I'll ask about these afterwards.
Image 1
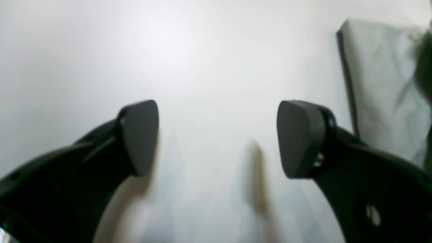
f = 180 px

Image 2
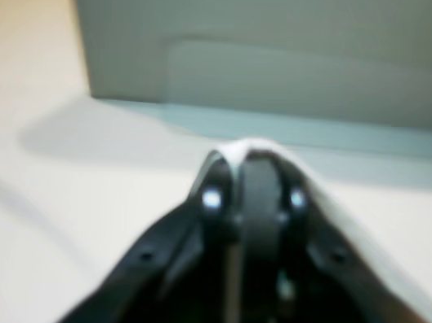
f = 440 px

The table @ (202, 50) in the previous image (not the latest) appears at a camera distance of 13.9 cm.
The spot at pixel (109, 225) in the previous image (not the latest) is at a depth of 11.4 cm.
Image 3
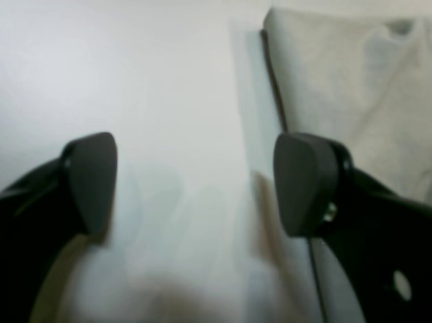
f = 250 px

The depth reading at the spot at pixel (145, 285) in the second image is 7.7 cm.
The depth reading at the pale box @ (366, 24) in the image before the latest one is 53.3 cm.
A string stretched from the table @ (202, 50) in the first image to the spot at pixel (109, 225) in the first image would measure 13.4 cm.
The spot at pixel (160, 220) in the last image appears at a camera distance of 11.7 cm.
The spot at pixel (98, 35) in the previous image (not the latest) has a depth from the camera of 55.4 cm.
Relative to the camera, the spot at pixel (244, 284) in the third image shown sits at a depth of 13.2 cm.
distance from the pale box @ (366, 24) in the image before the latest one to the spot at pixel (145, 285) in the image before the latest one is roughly 52.6 cm
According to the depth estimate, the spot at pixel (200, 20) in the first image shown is 14.0 cm from the camera.
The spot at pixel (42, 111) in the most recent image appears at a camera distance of 10.2 cm.
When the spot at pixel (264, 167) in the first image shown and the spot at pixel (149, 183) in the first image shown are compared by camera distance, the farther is the spot at pixel (264, 167) in the first image shown.
